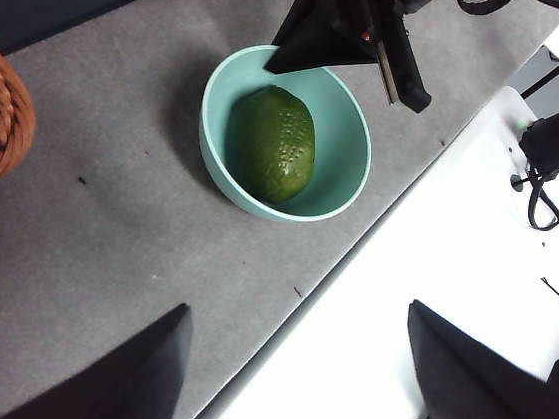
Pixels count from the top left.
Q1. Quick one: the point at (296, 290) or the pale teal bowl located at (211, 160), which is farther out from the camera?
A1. point at (296, 290)

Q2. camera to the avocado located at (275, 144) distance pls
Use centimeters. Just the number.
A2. 27.8

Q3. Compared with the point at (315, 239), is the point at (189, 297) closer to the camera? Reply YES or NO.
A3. YES

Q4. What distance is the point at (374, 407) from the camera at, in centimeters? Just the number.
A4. 32.9

